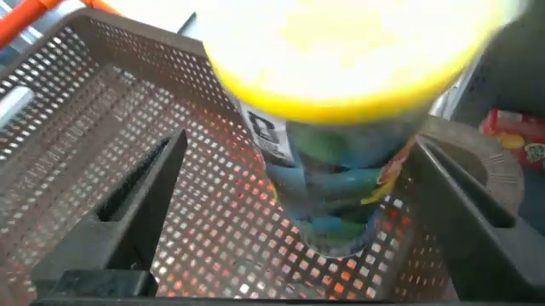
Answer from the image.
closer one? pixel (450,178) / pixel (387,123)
pixel (387,123)
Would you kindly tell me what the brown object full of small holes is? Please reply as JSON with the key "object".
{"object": "plastic basket"}
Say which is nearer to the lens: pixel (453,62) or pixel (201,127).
pixel (453,62)
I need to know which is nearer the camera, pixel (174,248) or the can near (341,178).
can near (341,178)
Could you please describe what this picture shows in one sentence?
A gripper's two dark jaws are positioned around a tapered container with a yellow-rimmed lid and a colourful printed side, above a brown perforated plastic basket.
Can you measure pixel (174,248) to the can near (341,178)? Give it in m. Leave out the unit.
0.264
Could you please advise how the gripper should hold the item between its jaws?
Gently, by its sides, without crushing it.
